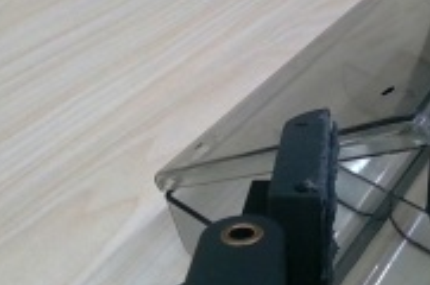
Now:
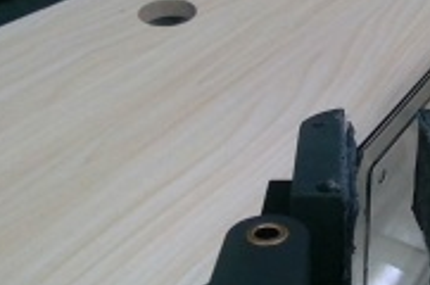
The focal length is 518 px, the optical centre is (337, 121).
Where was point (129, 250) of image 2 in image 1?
[18, 82]
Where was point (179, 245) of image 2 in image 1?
[66, 78]
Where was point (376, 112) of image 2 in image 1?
out of view
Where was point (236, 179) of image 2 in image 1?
[132, 28]
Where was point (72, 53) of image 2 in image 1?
out of view
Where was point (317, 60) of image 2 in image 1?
out of view
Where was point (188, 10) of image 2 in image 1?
out of view
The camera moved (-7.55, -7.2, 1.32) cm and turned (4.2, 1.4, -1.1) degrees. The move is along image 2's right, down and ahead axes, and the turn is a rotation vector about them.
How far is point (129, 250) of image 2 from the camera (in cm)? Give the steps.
Same point in image 1: (18, 82)
Lens distortion: small
Corrected for the turn = (18, 82) rotated by (-4.2, -1.4, 1.1) degrees = (2, 113)
Shift in y = 113 − 250 = -137 px
Pixels from centre = 113 − 121 = -8 px
Depth = (focal length × move down − pixels from centre × move ahead) ÷ shift = (518 × (-7.2) − (-8) × 1.32) ÷ (-137) = (-3729.6 − (-10.56)) ÷ (-137) = -3719.04 ÷ (-137) = 27.1 cm
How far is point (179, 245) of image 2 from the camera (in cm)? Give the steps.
Same point in image 1: (66, 78)
Lens distortion: small
Corrected for the turn = (66, 78) rotated by (-4.2, -1.4, 1.1) degrees = (51, 110)
Shift in y = 110 − 245 = -135 px
Pixels from centre = 110 − 121 = -11 px
Depth = (focal length × move down − pixels from centre × move ahead) ÷ shift = (518 × (-7.2) − (-11) × 1.32) ÷ (-135) = (-3729.6 − (-14.52)) ÷ (-135) = -3715.08 ÷ (-135) = 27.5 cm
